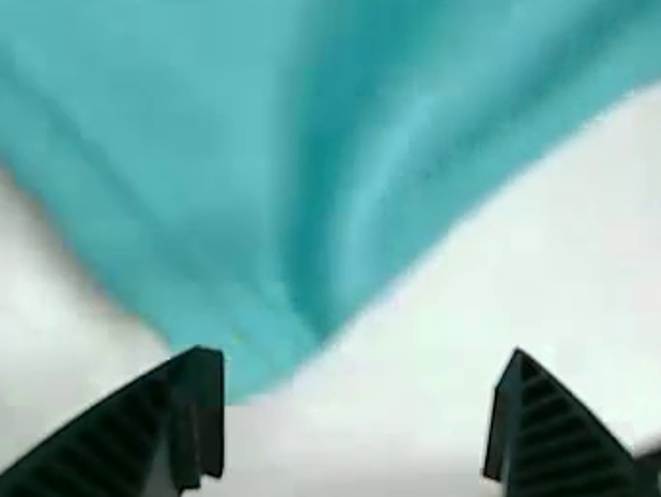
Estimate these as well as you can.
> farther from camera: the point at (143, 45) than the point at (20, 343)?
nope
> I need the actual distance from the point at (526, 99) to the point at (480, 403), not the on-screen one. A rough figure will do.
approximately 8 cm
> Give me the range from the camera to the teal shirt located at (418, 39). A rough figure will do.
approximately 15 cm
